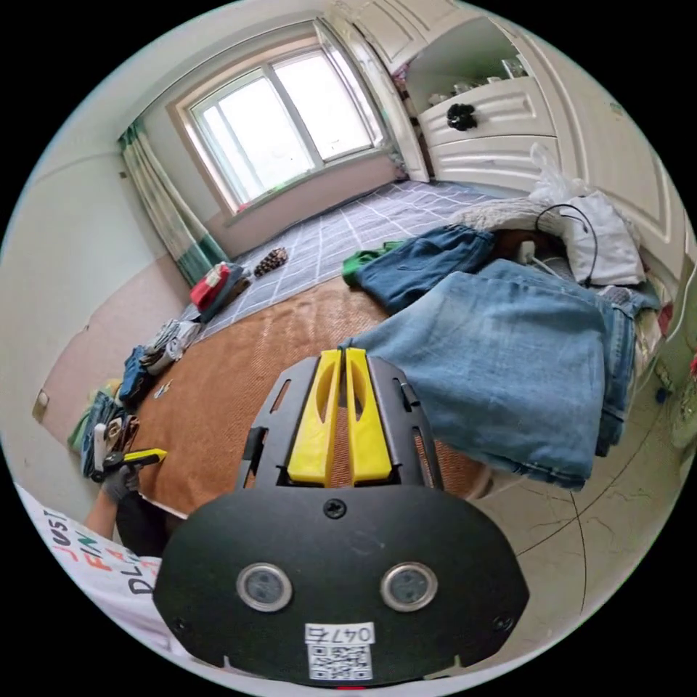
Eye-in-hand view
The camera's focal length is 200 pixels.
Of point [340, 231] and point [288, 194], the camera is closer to point [340, 231].
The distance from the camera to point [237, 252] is 7.6 feet.
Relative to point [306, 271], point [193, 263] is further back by 3.2 feet.
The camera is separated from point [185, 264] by 6.6 feet.
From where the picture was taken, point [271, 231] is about 7.2 feet away.
